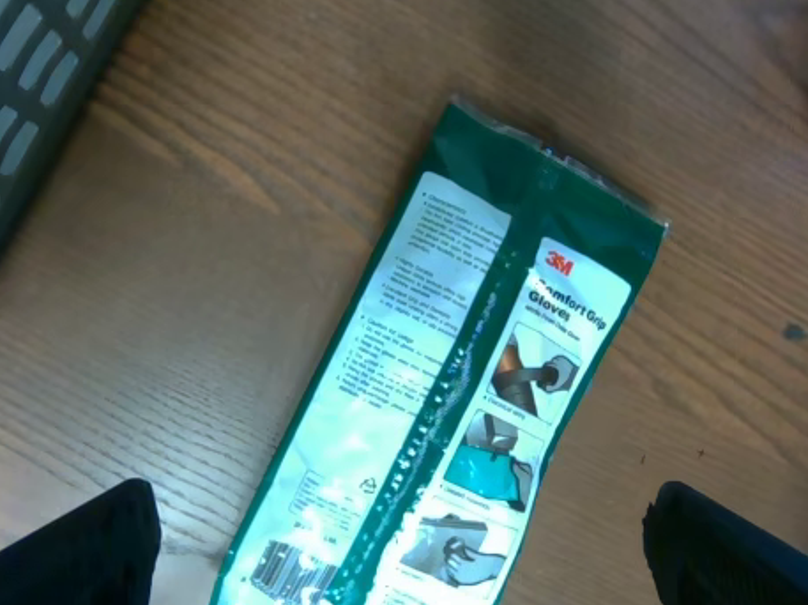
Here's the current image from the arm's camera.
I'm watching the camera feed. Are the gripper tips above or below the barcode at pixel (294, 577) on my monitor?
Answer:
Above.
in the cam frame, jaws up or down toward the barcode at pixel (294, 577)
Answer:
down
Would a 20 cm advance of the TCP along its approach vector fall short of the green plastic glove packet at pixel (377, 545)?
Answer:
No.
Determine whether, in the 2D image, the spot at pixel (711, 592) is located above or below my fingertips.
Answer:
Below.
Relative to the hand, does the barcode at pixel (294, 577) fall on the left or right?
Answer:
left
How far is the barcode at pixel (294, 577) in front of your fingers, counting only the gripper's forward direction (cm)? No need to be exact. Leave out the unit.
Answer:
12
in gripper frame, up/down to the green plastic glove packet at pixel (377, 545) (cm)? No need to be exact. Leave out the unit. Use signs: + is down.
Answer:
15
